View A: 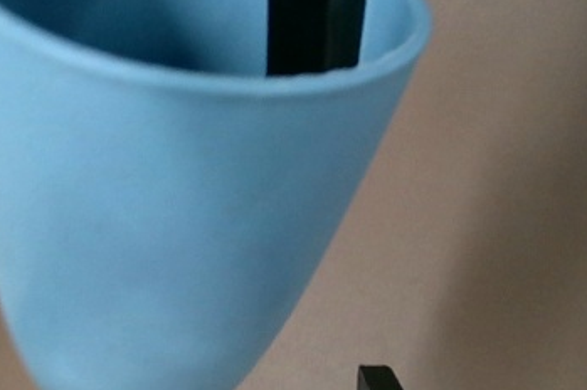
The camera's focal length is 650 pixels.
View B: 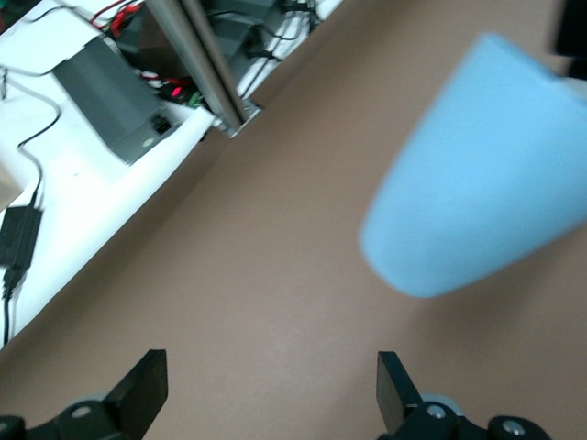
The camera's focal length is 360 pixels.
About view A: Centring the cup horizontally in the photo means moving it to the right.
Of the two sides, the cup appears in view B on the right.
